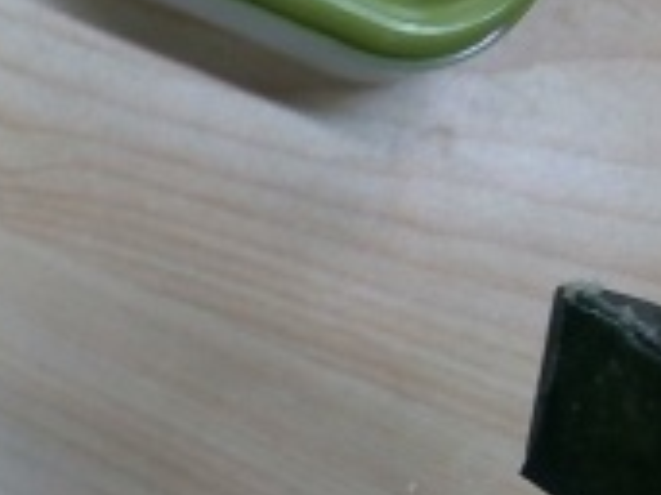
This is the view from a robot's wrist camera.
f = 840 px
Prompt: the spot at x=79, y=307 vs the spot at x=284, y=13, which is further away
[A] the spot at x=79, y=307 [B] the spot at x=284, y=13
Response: A

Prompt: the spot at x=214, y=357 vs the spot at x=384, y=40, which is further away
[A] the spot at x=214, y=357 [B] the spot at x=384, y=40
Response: A

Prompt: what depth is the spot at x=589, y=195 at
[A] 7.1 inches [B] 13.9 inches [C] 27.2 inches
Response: A

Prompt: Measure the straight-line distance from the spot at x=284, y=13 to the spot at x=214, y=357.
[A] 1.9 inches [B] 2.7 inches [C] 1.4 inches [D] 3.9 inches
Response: B

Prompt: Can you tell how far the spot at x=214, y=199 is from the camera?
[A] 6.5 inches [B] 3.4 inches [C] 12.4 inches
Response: A

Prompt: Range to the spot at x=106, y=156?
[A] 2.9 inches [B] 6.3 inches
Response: B

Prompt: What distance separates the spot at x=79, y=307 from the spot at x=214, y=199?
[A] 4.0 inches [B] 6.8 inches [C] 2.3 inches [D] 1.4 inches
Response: D

